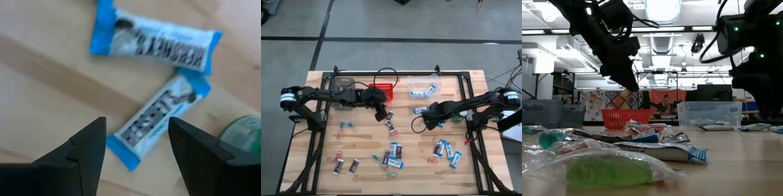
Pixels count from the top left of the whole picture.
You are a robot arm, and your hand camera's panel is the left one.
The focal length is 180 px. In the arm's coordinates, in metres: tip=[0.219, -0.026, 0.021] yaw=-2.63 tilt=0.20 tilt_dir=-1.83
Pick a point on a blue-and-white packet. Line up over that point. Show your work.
Blue-and-white packet: at (156, 122)
Where the gripper would land: (134, 113)
Gap right in the picture ≈ 0.017 m
Gap up in the picture ≈ -0.007 m
Picture right, in the arm's axes = (cos(yaw), sin(yaw)) = (cos(-2.63), sin(-2.63)) = (-0.872, -0.490)
Picture up, in the arm's axes = (-sin(yaw), cos(yaw)) = (0.490, -0.872)
Move = gap right · picture right + gap up · picture up = 0.017 · (-0.872, -0.490) + (-0.007) · (0.490, -0.872) = (-0.018, -0.002) m
New position = tip + move = (0.219, -0.026) + (-0.018, -0.002) = (0.201, -0.028) m
Distance to move = √((-0.018)² + (-0.002)²) = 0.018 m
Lined up before the move (within 0.02 m)? 0.018 < 0.02, so yes
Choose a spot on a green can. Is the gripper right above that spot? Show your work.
Green can: at (260, 135)
Where the gripper would land: (134, 113)
Gap right in the picture ≈ 0.088 m
Gap up in the picture ≈ -0.014 m
Picture right, in the arm's axes = (cos(yaw), sin(yaw)) = (cos(-2.63), sin(-2.63)) = (-0.872, -0.490)
Picture up, in the arm's axes = (-sin(yaw), cos(yaw)) = (0.490, -0.872)
Move = gap right · picture right + gap up · picture up = 0.088 · (-0.872, -0.490) + (-0.014) · (0.490, -0.872) = (-0.084, -0.031) m
New position = tip + move = (0.219, -0.026) + (-0.084, -0.031) = (0.135, -0.057) m
Distance to move = √((-0.084)² + (-0.031)²) = 0.090 m
Lined up (within 0.02 m)? 0.090 ≥ 0.02, so no
